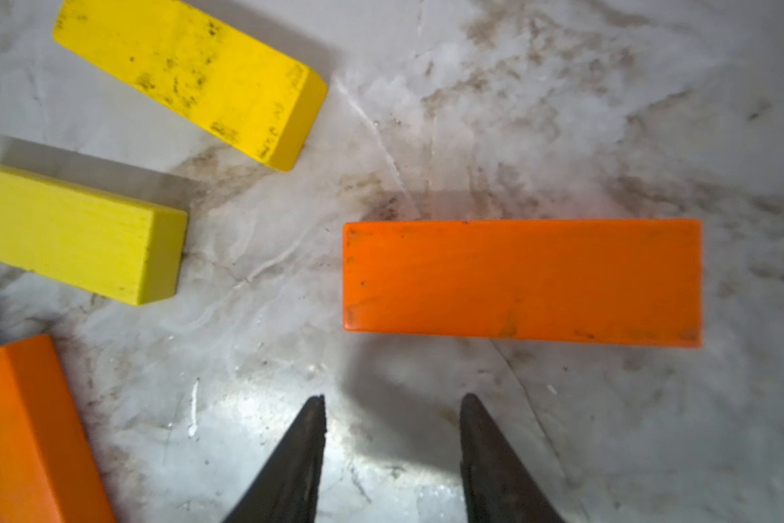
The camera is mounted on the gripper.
The real width of the yellow block located at column 229, row 82 is roughly 29 mm.
The overall length of the yellow block located at column 229, row 82 works out to 94 mm.
The orange block located at column 26, row 440 lies at roughly 112 mm from the camera.
The deep-orange block located at column 552, row 280 sits 83 mm from the camera.
